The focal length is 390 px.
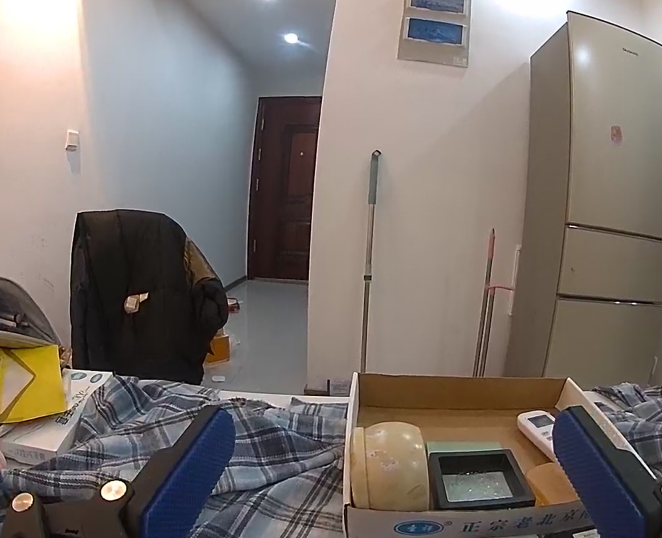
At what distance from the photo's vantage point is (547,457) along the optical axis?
28.2 centimetres

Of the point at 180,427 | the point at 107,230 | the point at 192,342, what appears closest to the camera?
the point at 180,427

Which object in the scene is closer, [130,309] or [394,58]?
[130,309]

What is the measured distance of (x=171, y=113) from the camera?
100.48 inches

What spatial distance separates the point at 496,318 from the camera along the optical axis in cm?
165.3

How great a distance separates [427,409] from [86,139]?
2139mm

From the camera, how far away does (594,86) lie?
1005 millimetres

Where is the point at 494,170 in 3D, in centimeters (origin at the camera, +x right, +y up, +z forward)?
(71.8, 45.5, 157.3)

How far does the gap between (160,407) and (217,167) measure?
3502 mm

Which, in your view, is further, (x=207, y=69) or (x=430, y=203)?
(x=207, y=69)

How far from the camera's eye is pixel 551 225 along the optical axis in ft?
4.082

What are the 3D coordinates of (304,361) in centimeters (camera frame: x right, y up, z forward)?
(-16.9, -56.1, 231.8)

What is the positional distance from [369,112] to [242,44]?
250.5 cm

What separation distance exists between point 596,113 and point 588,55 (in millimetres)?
230

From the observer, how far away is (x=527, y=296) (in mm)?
1457

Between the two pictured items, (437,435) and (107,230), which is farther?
(107,230)

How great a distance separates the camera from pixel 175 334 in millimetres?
1341

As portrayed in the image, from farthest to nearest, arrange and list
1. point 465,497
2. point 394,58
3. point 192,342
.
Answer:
1. point 394,58
2. point 192,342
3. point 465,497

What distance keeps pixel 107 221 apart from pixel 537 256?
1680mm

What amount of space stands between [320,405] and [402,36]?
1711 mm

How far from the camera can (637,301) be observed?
1090mm

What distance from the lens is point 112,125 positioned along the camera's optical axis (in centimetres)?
189.6

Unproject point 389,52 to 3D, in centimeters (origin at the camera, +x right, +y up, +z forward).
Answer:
(23.2, 100.8, 156.5)
